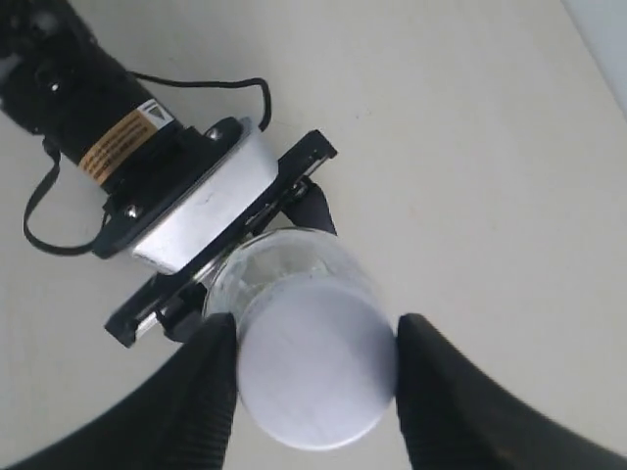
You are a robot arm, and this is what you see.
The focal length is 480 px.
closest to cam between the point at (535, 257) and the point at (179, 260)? Between the point at (179, 260) and the point at (535, 257), the nearer to the camera turns out to be the point at (179, 260).
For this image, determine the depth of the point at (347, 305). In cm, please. The depth of the point at (347, 305) is 10.4 centimetres.
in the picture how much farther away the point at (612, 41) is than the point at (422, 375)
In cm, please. Depth-wise, the point at (612, 41) exceeds the point at (422, 375) by 30.8 centimetres.
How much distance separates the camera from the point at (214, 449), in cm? The camera sees the point at (214, 449) at a depth of 6.5 centimetres.
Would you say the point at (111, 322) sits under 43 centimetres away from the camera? yes
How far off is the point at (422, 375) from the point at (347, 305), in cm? The direct distance between the point at (347, 305) and the point at (422, 375) works out to 2.1 centimetres.
